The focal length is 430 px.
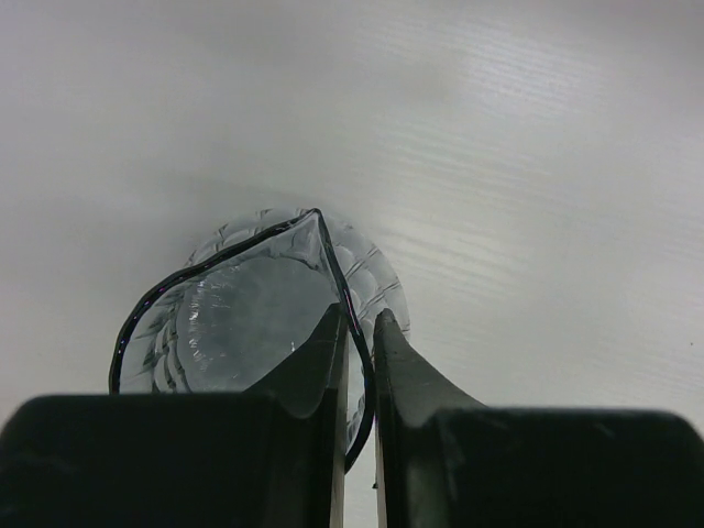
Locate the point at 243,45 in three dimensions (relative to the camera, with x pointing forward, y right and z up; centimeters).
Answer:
(19.2, -5.1, 9.8)

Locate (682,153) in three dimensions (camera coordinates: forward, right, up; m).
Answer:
(0.215, 0.164, 0.056)

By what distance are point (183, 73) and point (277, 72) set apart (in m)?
0.043

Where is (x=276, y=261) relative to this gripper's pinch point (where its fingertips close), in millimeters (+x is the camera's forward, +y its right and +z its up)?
(56, -39, 21)

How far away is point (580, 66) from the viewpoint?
0.202 m

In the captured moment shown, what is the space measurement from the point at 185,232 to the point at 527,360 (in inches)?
7.60

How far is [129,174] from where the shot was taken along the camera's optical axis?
20.2cm

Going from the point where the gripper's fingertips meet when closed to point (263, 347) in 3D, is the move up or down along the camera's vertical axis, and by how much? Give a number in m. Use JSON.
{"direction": "down", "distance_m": 0.020}

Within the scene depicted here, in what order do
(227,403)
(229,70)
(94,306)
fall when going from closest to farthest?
(227,403) < (229,70) < (94,306)

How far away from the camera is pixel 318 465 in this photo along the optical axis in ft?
0.211

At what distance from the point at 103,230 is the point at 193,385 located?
8.8 cm

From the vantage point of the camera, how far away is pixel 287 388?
0.262 feet

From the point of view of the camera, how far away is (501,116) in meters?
0.205

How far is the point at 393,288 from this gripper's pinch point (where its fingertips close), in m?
0.071

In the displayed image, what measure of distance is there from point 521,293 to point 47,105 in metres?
0.246

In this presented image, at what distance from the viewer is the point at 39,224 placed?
20.5cm

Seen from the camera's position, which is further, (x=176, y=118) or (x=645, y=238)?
(x=645, y=238)

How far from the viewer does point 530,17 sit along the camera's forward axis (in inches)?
7.70

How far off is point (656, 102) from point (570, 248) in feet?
0.264

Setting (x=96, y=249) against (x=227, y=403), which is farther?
(x=96, y=249)

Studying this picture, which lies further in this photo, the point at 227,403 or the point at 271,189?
the point at 271,189

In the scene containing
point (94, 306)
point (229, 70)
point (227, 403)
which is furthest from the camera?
point (94, 306)

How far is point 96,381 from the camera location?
0.739 feet

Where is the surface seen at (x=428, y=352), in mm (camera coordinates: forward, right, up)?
(232, 38, -47)

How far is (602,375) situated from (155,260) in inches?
9.83

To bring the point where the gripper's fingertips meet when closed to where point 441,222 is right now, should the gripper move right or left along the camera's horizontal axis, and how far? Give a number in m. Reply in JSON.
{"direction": "right", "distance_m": 0.041}

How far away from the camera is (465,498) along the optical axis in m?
0.032
